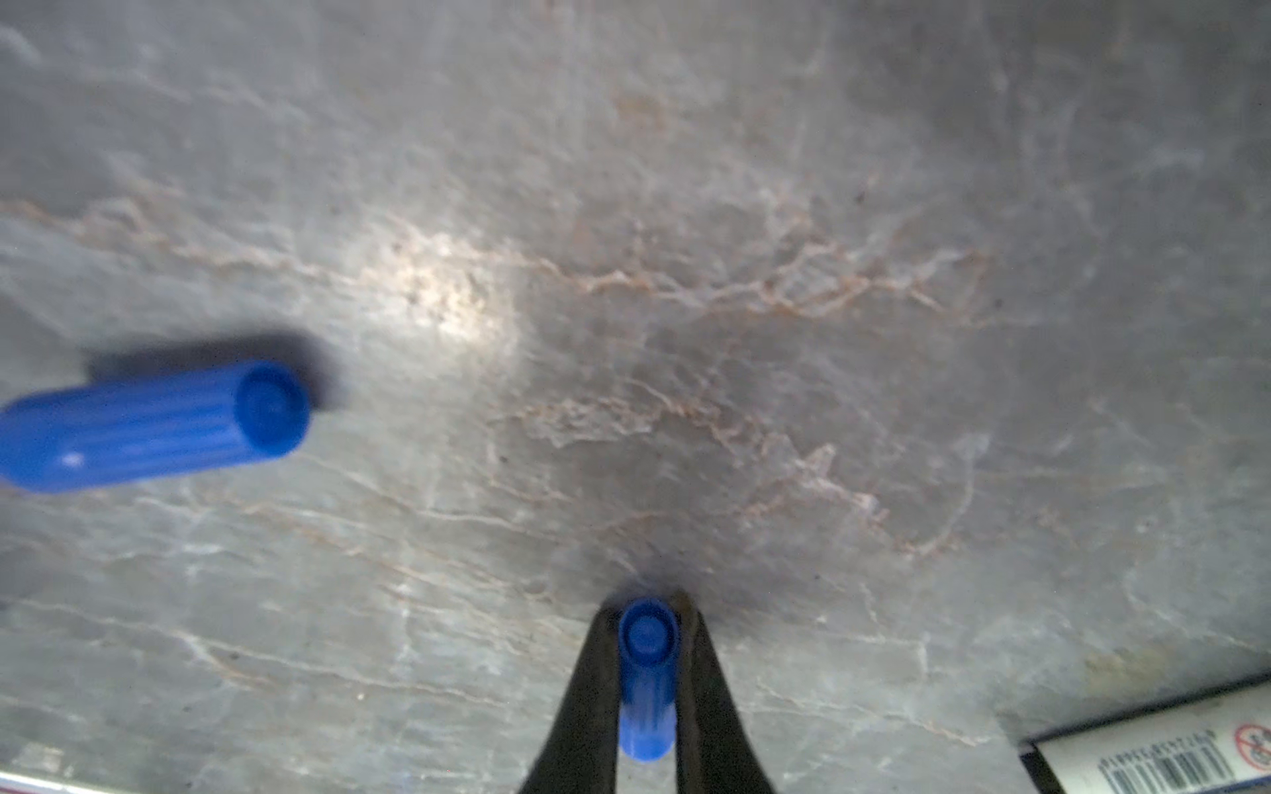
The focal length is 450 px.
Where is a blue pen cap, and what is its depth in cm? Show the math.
Location: (152, 428)
Edges: (146, 379), (160, 476)
Apparent span = √((160 - 146)² + (476 - 379)²) = 98 px
Physical span ≈ 1.3 cm
Distance = focal length · physical span / apparent span = 450 · 1.3 / 98 = 6.0 cm
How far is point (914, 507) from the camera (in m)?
0.08
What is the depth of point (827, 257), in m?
0.06
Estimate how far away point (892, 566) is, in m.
0.09
